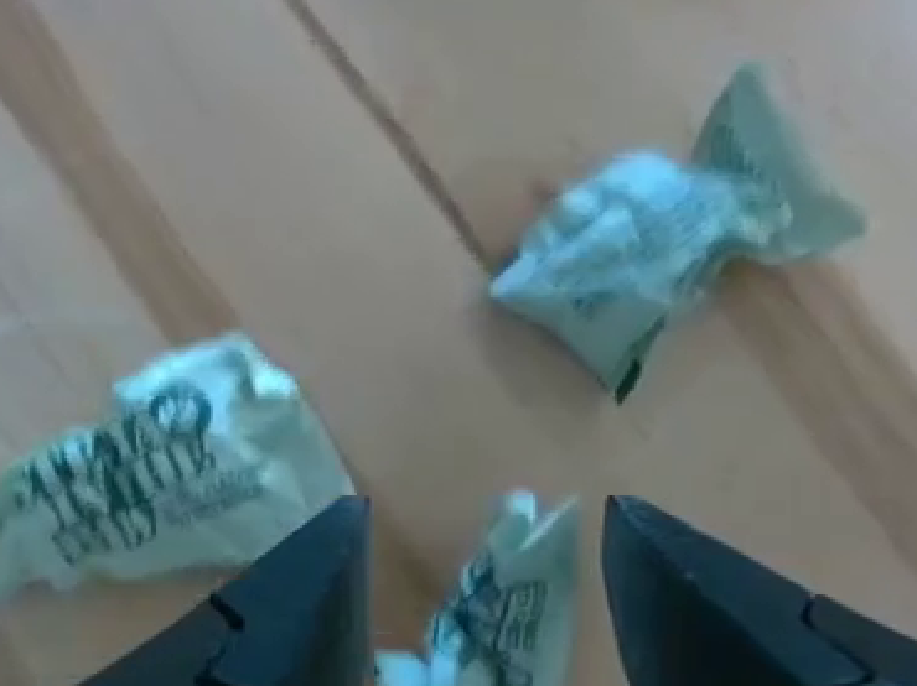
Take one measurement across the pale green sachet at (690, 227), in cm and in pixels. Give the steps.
Actual size ≈ 4.1 cm
Edges: (549, 326), (803, 148)
Apparent size = √((803 - 549)² + (326 - 148)²) = 310 px
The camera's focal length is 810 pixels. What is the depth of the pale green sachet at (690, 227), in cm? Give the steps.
Depth = focal length × actual size / apparent size = 810 × 4.1 / 310 = 10.7 cm
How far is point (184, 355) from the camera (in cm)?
11.5
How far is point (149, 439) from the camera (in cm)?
10.9
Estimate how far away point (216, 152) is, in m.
0.121
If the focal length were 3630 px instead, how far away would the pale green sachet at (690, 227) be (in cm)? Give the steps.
Depth = focal length × actual size / apparent size = 3630 × 4.1 / 310 = 48.0 cm
